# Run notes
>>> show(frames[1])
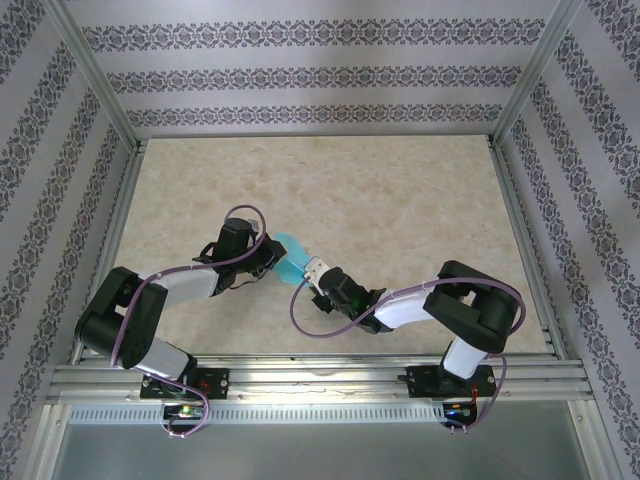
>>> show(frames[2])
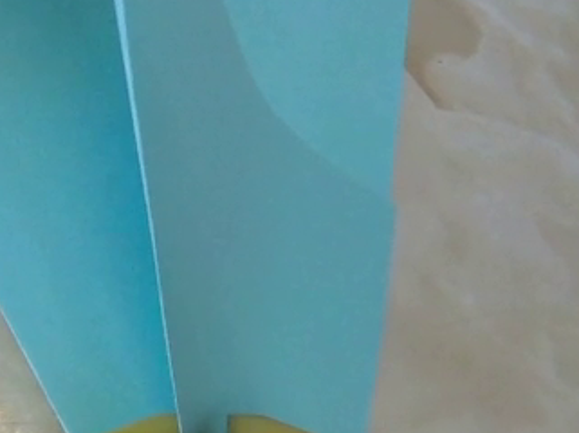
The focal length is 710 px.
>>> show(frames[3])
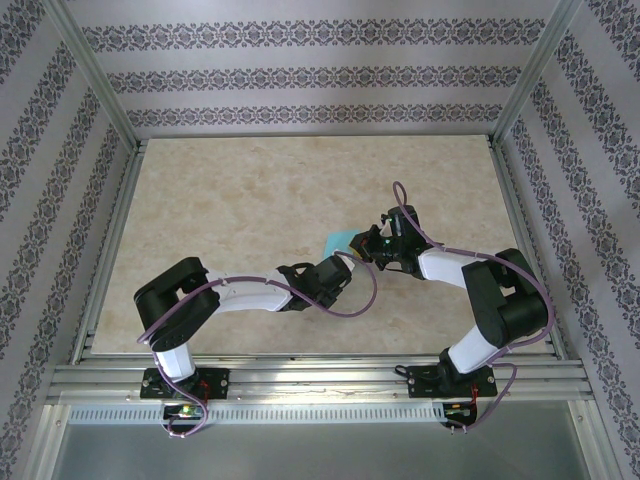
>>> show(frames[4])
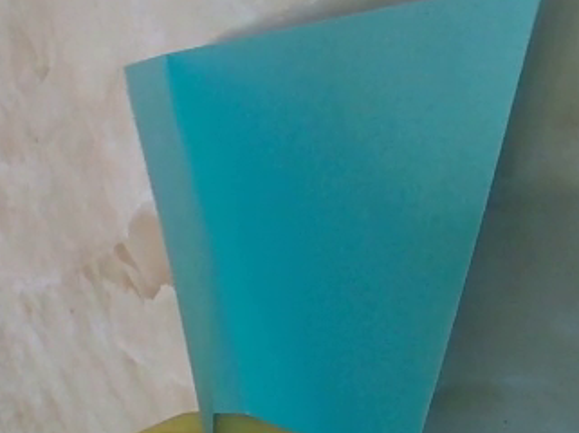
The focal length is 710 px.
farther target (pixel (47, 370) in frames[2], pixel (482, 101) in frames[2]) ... pixel (482, 101) in frames[2]
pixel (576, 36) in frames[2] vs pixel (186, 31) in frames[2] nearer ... pixel (186, 31) in frames[2]
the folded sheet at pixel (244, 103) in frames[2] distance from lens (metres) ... 0.136
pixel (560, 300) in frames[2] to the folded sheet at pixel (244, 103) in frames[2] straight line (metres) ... 0.069
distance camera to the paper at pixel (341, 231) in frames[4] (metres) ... 0.137
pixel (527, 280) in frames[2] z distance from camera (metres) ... 0.137
